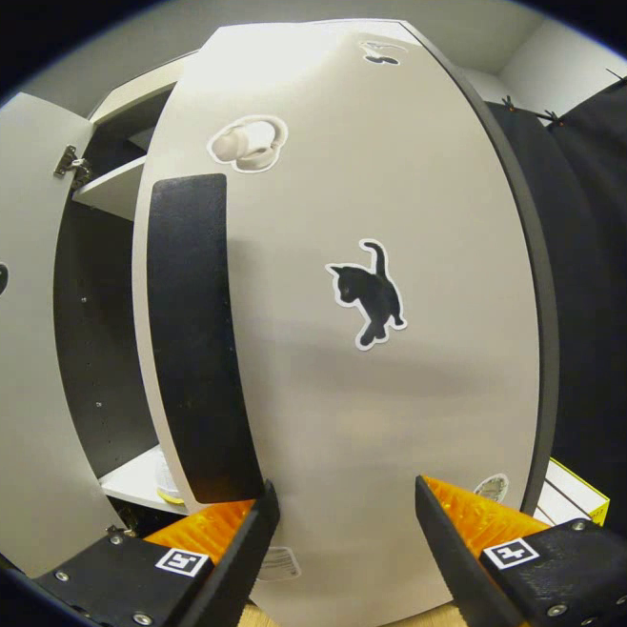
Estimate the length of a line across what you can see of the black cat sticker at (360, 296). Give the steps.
Actual size ≈ 3.2 cm
Endpoints: (338, 304), (395, 284)
Apparent size = √((395 − 338)² + (304 − 284)²) = 60 px
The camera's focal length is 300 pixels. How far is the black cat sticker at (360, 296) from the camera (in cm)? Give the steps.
Distance = focal length × actual size / apparent size = 300 × 3.2 / 60 = 16.0 cm
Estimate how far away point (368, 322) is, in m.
0.152
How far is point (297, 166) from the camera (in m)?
0.140
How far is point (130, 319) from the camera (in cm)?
48.4
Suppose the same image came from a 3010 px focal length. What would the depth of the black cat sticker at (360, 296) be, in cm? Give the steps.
Distance = focal length × actual size / apparent size = 3010 × 3.2 / 60 = 160.5 cm
